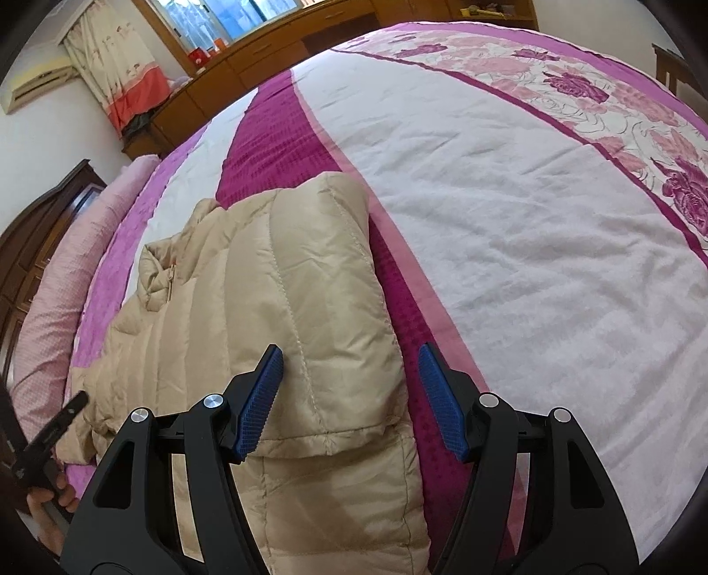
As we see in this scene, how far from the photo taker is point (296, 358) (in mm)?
119

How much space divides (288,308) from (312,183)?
8.5 cm

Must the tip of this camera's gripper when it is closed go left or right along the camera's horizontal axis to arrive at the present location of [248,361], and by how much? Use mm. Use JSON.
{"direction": "left", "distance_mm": 54}

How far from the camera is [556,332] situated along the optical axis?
0.107 metres

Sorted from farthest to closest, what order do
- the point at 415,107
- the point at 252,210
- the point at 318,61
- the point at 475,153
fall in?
the point at 318,61 > the point at 415,107 > the point at 252,210 > the point at 475,153

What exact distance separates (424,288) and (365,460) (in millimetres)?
99

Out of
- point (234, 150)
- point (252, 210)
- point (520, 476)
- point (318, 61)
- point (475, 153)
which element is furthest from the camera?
point (318, 61)

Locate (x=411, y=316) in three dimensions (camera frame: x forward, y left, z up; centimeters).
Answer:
(14.7, -3.4, -1.9)

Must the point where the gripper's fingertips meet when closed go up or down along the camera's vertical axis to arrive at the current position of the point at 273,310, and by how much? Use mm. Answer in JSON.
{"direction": "up", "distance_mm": 22}

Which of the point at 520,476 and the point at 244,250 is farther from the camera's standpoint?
the point at 244,250

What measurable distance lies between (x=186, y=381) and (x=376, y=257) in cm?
15.5

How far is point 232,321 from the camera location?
0.479 feet

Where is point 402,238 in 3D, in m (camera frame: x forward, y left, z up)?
(0.179, -0.035, 0.030)

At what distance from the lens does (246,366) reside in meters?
0.127

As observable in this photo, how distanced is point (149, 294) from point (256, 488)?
277 millimetres

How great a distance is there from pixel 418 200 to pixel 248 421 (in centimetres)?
17.6

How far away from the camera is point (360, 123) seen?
287 mm

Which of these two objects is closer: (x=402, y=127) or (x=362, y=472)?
(x=362, y=472)

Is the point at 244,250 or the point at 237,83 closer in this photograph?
the point at 244,250

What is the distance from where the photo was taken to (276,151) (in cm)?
35.2

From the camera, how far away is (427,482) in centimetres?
9.8

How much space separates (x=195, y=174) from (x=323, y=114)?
35.9 centimetres

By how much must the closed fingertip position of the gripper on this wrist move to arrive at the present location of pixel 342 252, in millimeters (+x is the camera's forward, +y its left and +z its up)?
(8, 5, 52)

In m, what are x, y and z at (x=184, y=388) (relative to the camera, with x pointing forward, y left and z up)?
(0.147, 0.112, -0.072)

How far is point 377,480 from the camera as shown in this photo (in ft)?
0.319

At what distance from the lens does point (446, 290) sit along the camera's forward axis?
0.478 feet

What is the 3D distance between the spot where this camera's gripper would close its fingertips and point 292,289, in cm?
4.6
